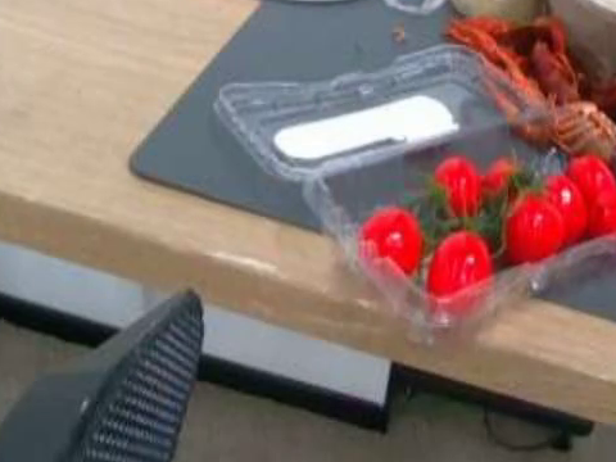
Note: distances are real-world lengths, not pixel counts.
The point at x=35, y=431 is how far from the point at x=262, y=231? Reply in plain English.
It comes to 21.6 cm.
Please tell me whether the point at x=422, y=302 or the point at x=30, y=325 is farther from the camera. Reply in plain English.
The point at x=30, y=325, I'd say.
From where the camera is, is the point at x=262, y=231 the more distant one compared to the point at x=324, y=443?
no
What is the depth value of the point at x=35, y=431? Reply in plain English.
It's 9.0 cm away.
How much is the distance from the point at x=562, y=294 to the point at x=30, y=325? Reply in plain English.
~120.4 cm
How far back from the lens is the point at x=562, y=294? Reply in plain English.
The point at x=562, y=294 sits about 29.4 cm away.
